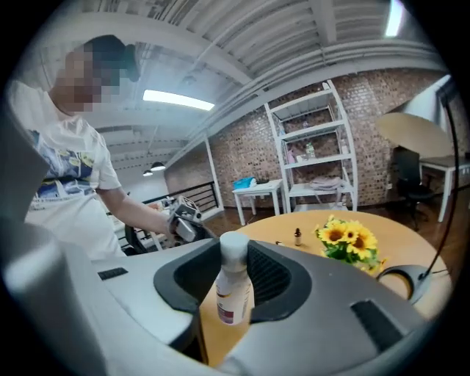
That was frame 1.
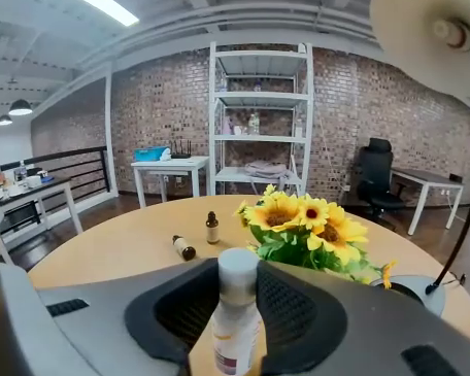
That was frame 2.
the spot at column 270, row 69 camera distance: 1.56 m
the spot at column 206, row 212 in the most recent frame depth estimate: 0.54 m
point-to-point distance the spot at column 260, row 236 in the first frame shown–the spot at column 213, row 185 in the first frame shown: 3.12 m
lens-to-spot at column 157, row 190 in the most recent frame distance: 2.61 m
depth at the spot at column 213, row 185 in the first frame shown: 3.56 m
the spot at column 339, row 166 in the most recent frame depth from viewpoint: 1.97 m
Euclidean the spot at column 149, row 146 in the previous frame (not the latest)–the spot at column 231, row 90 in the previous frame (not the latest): 3.02 m
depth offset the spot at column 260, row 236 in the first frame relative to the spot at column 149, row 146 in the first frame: -2.50 m
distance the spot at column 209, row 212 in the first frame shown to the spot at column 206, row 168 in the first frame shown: 1.51 m
